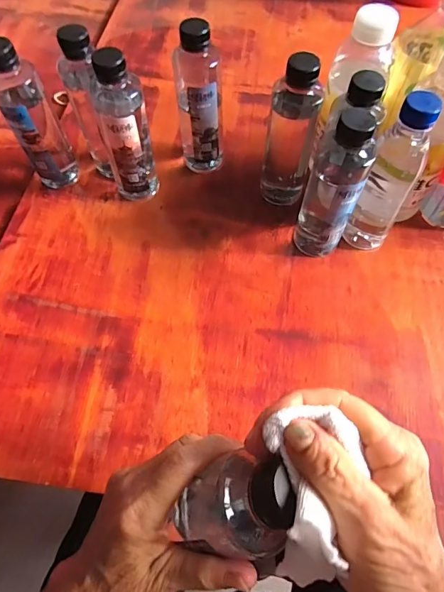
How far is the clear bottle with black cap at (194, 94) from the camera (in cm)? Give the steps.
Edge pixels: (194, 17), (199, 173)
True size ≈ 18.7 cm
Size in the image = √((199 - 194)² + (173 - 17)²) = 156 px
Focal length ≈ 410 px
Distance = focal length × true size / size in the image = 410 × 18.7 / 156 = 49.1 cm
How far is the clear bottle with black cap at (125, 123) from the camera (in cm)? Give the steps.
Edge pixels: (106, 46), (140, 200)
True size ≈ 18.0 cm
Size in the image = √((140 - 106)² + (200 - 46)²) = 158 px
Distance = focal length × true size / size in the image = 410 × 18.0 / 158 = 46.7 cm
